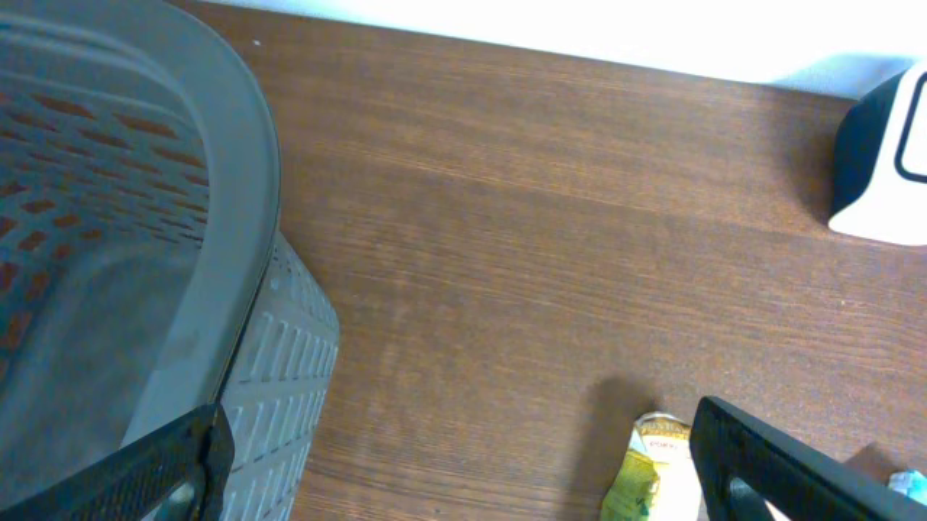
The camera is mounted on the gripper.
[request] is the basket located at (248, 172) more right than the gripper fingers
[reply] Nope
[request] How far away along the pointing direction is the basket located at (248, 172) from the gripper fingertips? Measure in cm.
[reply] About 6.0cm
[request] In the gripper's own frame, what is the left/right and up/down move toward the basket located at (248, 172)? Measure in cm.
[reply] Left by 6.1cm and up by 3.6cm
